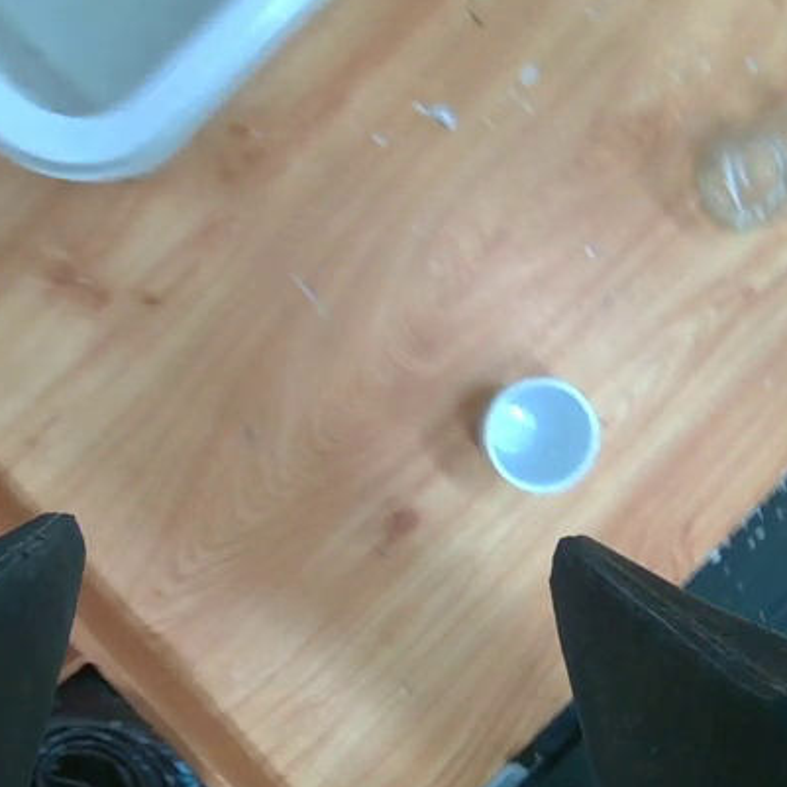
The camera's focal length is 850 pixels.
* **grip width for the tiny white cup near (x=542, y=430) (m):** 0.05
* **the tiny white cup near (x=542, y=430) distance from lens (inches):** 14
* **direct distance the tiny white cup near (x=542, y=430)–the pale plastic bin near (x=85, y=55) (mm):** 237
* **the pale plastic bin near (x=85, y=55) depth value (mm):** 335
